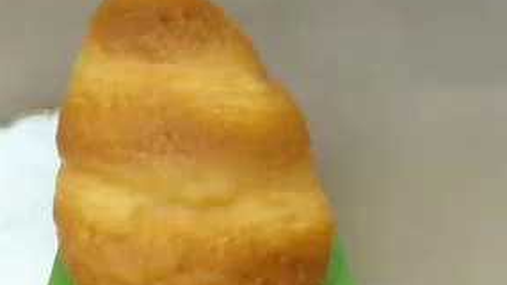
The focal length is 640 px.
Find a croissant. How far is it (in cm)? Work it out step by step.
Position in the image: (189, 154)
Edge pixels: (56, 223), (331, 223)
Size in pixels = 331 − 56 = 275 px
Real size ≈ 5.0 cm
Depth = focal length × real size ÷ size in pixels = 640 × 5.0 ÷ 275 = 11.6 cm
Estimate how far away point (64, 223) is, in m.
0.11
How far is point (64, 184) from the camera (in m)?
0.12
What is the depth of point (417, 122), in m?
0.27
